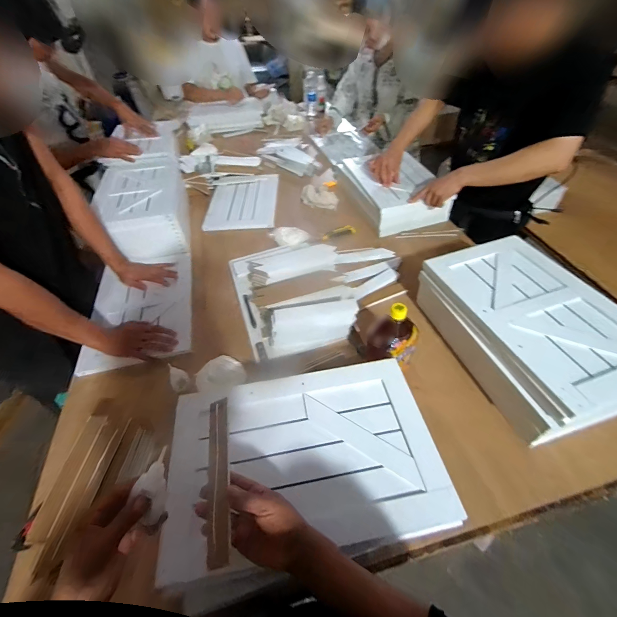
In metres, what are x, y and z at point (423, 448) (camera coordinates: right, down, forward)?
(0.184, 0.223, 0.494)

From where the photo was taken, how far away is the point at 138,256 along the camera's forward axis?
1013 mm

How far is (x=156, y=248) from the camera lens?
1.033m

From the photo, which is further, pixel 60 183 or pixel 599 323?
pixel 60 183

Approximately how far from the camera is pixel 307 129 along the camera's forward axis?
203.3cm

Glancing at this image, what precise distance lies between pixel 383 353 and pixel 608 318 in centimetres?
45.0

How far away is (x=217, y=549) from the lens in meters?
0.349

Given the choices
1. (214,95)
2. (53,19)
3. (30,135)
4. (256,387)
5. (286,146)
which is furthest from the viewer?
(214,95)

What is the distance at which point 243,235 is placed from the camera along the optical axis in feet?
3.805

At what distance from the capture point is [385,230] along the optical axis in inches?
42.86

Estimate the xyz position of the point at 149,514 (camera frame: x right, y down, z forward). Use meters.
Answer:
(-0.181, 0.235, 0.352)

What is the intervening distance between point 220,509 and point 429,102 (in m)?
1.375

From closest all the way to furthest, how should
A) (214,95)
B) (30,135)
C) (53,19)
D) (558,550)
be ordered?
(30,135) < (53,19) < (558,550) < (214,95)

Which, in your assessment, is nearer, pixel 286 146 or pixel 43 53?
pixel 43 53

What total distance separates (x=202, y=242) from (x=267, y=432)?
84.7 centimetres

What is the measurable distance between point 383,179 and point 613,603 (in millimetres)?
1702

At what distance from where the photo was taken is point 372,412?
1.788ft

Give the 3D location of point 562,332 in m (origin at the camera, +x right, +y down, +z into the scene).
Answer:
(0.499, 0.047, 0.608)

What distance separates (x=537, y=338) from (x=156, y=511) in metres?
0.687

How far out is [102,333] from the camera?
2.461ft

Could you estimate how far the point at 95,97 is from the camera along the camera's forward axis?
1.387m

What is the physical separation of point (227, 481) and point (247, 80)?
8.208 ft

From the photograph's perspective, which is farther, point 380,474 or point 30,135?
point 30,135
